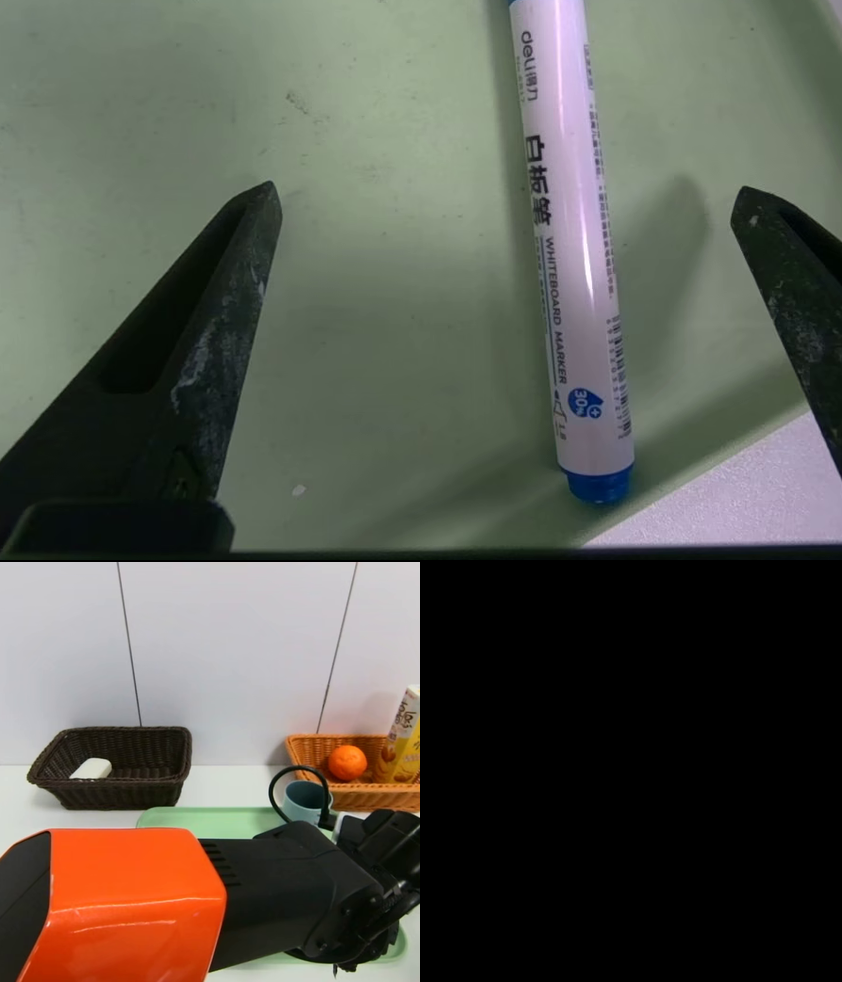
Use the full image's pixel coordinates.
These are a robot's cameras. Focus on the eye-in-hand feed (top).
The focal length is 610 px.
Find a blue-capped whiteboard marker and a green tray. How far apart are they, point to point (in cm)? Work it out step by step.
Blue-capped whiteboard marker: at (574, 192), depth ≈ 12.2 cm
Green tray: at (95, 118), depth ≈ 13.3 cm
Difference across the image ≈ 10.4 cm
Depth difference = 13.3 - 12.2 = 1.1 cm
Distance = √(difference across the image² + depth difference²) = √(10.4² + 1.1²) = 10.5 cm
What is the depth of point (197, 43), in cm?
13.3
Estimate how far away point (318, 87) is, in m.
0.13
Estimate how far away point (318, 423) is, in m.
0.14
